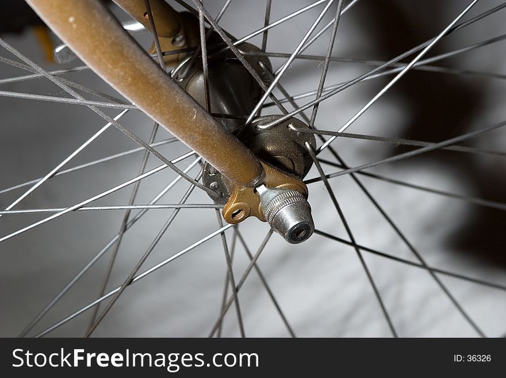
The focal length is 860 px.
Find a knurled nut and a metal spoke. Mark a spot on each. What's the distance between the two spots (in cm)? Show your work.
Knurled nut: at (282, 203), depth ~ 33.8 cm
Metal spoke: at (122, 228), depth ~ 44.6 cm
Offset in the image plane ~ 8.0 cm
Depth offset = 44.6 - 33.8 = 10.8 cm
Distance = sqrt(offset in the image plane**2 + depth offset**2) = sqrt(8.0**2 + 10.8**2) = 13.4 cm
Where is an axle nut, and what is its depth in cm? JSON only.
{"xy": [287, 213], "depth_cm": 33.7}
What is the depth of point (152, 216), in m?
0.57
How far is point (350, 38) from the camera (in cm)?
51.1
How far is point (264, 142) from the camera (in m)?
0.35
